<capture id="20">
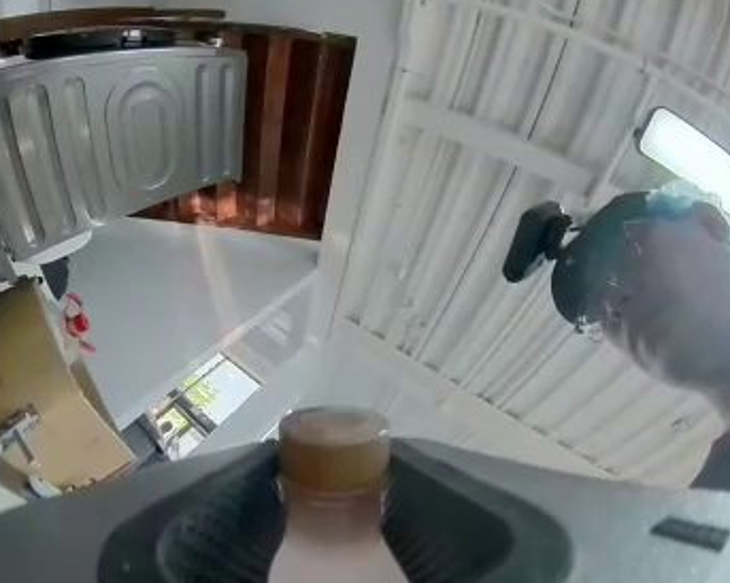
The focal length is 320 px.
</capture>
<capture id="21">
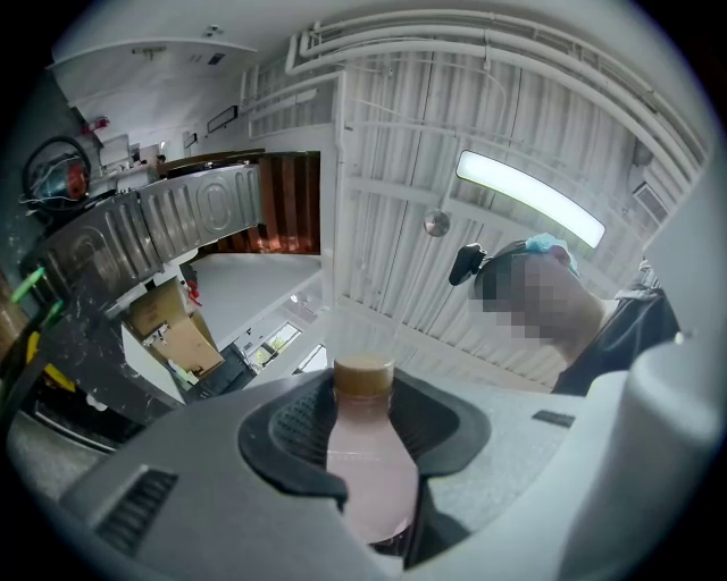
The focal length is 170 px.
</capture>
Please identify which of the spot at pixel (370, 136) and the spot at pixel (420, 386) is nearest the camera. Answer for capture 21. The spot at pixel (420, 386).
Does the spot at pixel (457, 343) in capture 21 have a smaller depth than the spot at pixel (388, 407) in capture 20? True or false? True.
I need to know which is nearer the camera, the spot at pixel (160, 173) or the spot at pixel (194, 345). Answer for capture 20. The spot at pixel (160, 173).
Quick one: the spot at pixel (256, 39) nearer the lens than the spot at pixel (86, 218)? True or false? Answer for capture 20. False.
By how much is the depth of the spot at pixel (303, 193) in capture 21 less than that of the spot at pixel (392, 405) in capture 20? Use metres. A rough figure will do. 1.1 m.
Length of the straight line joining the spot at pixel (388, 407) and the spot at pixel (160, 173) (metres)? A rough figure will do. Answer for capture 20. About 2.7 m.
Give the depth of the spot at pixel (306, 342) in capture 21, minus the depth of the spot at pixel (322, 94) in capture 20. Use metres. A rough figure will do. 0.8 m.
